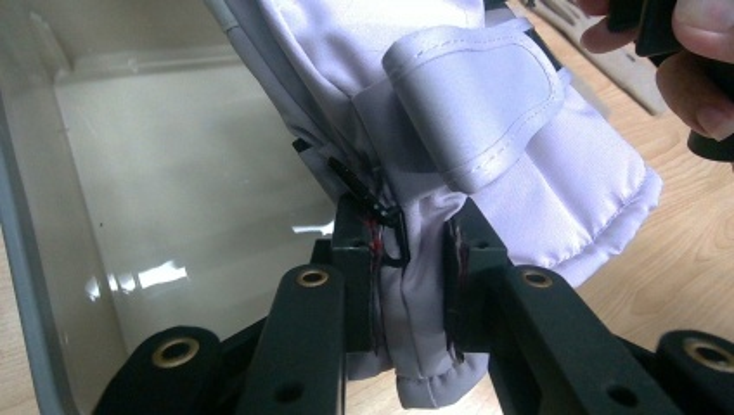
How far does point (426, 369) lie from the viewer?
94 mm

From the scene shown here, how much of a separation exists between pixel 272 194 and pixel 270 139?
0.046 meters

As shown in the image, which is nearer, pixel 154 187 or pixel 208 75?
pixel 154 187

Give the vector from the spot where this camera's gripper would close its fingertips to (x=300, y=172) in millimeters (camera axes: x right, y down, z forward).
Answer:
(-57, -33, 155)

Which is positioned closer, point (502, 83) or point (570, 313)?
point (570, 313)

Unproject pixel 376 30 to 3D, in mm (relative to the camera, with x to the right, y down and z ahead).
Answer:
(2, -45, 95)

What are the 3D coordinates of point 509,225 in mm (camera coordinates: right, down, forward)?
(39, 5, 103)

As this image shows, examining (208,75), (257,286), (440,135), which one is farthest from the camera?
(208,75)

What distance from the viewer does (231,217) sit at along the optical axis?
23.6 cm

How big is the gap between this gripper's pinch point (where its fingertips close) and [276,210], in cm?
15.2

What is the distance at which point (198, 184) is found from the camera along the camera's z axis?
239 mm

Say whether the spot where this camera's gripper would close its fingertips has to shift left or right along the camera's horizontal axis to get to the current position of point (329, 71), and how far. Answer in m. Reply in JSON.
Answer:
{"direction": "left", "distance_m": 0.019}

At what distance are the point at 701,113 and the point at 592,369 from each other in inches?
5.87

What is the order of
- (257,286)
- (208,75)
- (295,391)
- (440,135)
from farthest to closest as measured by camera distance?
1. (208,75)
2. (257,286)
3. (440,135)
4. (295,391)

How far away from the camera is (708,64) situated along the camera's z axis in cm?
14.7

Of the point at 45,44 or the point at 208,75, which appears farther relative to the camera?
the point at 208,75

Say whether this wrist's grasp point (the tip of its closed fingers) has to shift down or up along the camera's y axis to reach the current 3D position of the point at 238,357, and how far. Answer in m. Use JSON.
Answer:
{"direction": "down", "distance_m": 0.019}

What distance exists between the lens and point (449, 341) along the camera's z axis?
0.089 metres

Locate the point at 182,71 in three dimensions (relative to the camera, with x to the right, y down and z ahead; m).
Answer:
(-0.136, -0.100, 0.275)

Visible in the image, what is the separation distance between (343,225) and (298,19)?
0.050 m

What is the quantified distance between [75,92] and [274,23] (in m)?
0.229

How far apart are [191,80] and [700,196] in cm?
53.8

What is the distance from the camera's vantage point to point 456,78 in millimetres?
76

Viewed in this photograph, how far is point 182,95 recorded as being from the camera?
26.5 centimetres

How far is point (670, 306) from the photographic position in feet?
1.078

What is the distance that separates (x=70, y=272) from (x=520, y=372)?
6.42 inches

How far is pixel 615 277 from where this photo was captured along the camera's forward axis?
1.060 ft
